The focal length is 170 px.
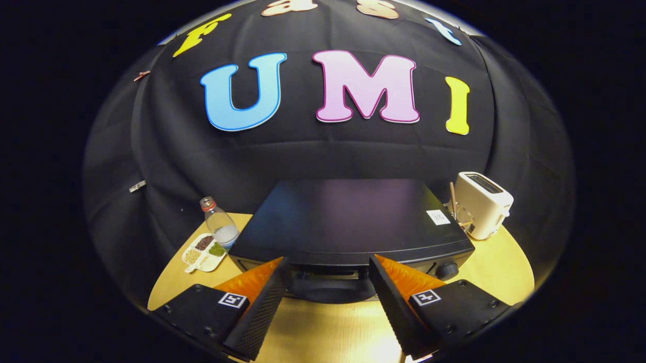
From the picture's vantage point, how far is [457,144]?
1.781 ft

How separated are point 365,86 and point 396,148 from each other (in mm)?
270

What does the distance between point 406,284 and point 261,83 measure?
621 millimetres

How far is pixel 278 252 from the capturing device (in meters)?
0.177

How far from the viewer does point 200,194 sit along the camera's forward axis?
59.6 cm

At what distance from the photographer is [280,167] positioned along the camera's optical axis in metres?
0.575

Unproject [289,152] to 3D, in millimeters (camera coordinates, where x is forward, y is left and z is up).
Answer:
(553, 112, 111)

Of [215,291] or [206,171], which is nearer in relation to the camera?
[215,291]

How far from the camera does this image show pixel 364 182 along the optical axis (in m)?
0.330

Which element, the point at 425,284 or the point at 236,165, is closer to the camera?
the point at 425,284

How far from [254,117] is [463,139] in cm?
83.6

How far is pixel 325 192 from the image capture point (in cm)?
30.0

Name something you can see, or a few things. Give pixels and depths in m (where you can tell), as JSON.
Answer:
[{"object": "white pop-up toaster", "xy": [482, 203]}, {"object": "knob", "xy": [446, 269], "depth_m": 0.151}, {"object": "black toaster oven", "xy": [353, 219], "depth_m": 0.226}, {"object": "clear bottle", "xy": [220, 224]}]

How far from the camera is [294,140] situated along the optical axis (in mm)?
535

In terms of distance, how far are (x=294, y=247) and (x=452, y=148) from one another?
0.725 m

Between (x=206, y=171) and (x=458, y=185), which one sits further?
(x=206, y=171)

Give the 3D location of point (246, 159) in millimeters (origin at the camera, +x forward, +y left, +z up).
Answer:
(556, 271, 89)

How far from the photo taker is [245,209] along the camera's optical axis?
0.648 meters
